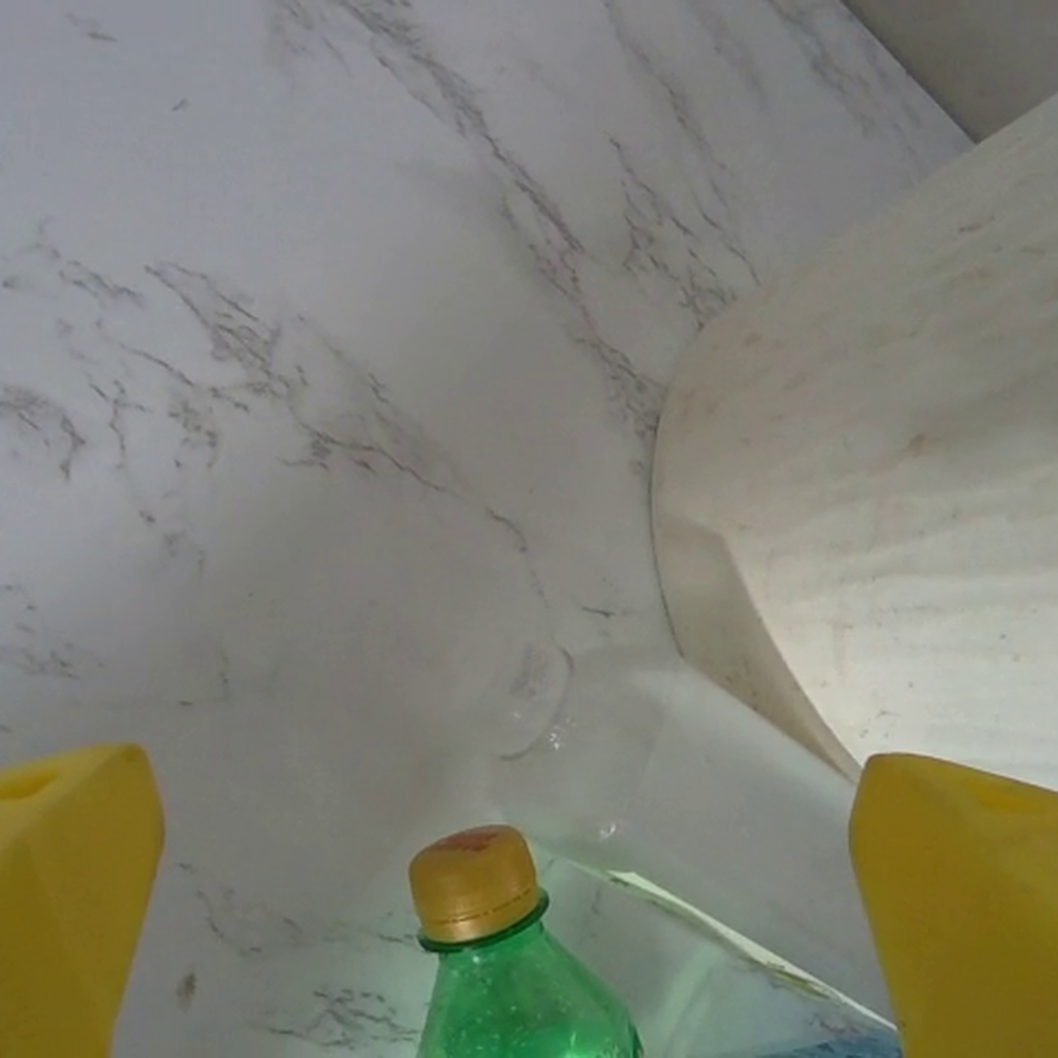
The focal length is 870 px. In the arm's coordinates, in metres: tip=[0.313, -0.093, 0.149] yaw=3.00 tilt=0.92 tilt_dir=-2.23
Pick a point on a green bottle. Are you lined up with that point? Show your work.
Green bottle: pixel (512, 997)
Spot straight below the gripper: (194, 758)
Gap right in the picture: about 0.067 m
Gap up in the picture: about -0.052 m
Picture right, in the arm's axes = (cos(yaw), sin(yaw)) = (cos(3.00), sin(3.00)) = (-0.990, 0.141)
Picture up, in the arm's axes = (-sin(yaw), cos(yaw)) = (-0.141, -0.990)
Move = gap right * picture right + gap up * picture up = 0.067 * (-0.990, 0.141) + (-0.052) * (-0.141, -0.990) = (-0.059, 0.061) m
New position = tip + move = (0.313, -0.093) + (-0.059, 0.061) = (0.254, -0.032) m
Length of the move = sqrt((-0.059)^2 + 0.061^2) = 0.085 m
Lined up (within 0.02 m)? 0.085 >= 0.02, so no
